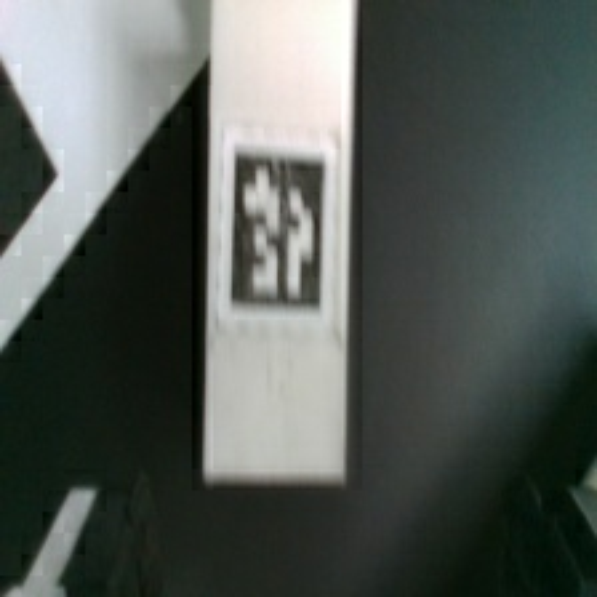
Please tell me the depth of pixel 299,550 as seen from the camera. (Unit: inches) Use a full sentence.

The distance between the lens and pixel 299,550 is 4.7 in.

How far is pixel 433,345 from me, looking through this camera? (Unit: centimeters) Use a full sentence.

The distance from the camera to pixel 433,345 is 12.2 cm.

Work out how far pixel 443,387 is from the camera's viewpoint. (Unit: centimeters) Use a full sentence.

The estimated depth of pixel 443,387 from the camera is 12.2 cm.

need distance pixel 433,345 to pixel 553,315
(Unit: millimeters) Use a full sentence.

In the real scene, pixel 433,345 and pixel 553,315 are separated by 36 mm, point to point.

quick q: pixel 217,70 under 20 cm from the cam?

Yes.

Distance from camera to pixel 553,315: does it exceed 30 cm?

No.

